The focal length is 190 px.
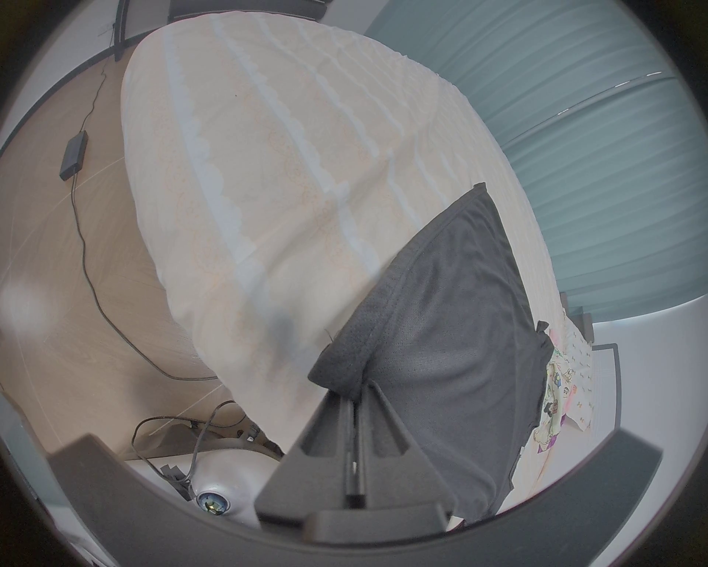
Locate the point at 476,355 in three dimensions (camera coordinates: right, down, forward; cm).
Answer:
(12.8, 7.5, 17.0)

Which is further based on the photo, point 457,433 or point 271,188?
point 457,433

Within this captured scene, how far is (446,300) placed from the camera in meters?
0.16

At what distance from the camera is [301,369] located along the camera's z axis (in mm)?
102

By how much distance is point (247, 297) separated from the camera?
96 millimetres

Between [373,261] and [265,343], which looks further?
[373,261]

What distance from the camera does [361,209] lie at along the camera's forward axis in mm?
144

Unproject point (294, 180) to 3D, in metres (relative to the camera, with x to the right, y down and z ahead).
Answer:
(-0.040, -0.072, 0.121)

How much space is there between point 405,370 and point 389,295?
5.5 centimetres

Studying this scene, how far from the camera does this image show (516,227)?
1.354 feet

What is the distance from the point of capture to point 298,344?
0.340ft

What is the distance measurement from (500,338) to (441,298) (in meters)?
0.14

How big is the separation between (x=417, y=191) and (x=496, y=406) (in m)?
0.29

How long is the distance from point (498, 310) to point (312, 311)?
24.1 cm

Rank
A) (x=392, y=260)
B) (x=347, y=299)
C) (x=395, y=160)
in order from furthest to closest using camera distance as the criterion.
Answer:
1. (x=395, y=160)
2. (x=392, y=260)
3. (x=347, y=299)

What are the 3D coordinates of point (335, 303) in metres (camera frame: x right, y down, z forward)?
(-0.011, 0.013, 0.119)

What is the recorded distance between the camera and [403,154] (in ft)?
0.63

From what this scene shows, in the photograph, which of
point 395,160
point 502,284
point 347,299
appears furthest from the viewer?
point 502,284

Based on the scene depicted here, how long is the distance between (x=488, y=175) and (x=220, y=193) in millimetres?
548

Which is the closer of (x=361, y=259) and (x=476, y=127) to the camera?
(x=361, y=259)

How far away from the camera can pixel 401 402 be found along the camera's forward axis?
0.397 feet

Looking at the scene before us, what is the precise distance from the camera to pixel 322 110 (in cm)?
14.7

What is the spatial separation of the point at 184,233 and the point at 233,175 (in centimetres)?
4.8
